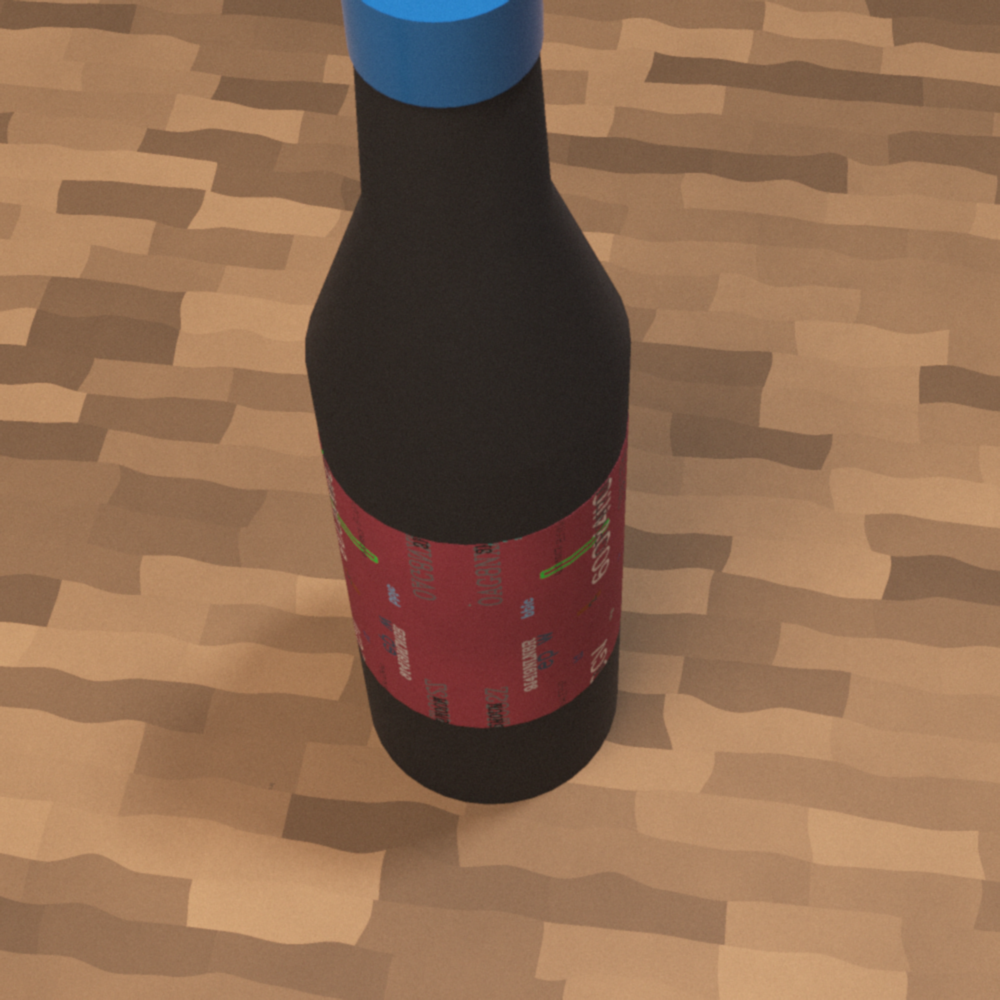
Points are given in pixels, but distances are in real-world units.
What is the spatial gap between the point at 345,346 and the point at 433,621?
72mm

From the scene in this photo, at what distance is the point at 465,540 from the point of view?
372 mm

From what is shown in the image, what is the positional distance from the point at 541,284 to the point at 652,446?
19.1 centimetres

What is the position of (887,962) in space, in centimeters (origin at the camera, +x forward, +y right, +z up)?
(44.6, 8.6, -10.2)

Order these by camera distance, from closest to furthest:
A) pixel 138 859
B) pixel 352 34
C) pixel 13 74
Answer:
1. pixel 352 34
2. pixel 138 859
3. pixel 13 74

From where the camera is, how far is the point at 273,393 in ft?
1.760

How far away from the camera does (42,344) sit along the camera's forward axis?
21.57 inches

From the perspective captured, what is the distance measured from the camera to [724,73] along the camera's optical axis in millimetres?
595

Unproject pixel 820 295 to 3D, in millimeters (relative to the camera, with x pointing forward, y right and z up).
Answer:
(549, 87, 56)

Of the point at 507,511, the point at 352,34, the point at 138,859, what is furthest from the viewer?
the point at 138,859

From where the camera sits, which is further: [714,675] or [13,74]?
[13,74]

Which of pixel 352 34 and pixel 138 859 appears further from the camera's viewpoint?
pixel 138 859

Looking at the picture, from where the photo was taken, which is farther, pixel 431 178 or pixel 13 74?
pixel 13 74

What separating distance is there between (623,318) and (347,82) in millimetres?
256

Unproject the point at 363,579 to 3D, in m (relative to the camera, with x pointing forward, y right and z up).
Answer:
(0.405, -0.027, -0.016)

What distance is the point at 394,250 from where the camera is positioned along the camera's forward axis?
33.0 cm

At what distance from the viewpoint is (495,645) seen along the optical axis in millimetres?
406

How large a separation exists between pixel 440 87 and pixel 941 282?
0.937 ft

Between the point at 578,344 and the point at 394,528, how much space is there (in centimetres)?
5.3

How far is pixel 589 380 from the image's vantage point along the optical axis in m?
0.354

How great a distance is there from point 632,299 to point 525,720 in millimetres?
156

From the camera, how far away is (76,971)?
0.451 metres

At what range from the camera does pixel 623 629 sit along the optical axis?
494 mm
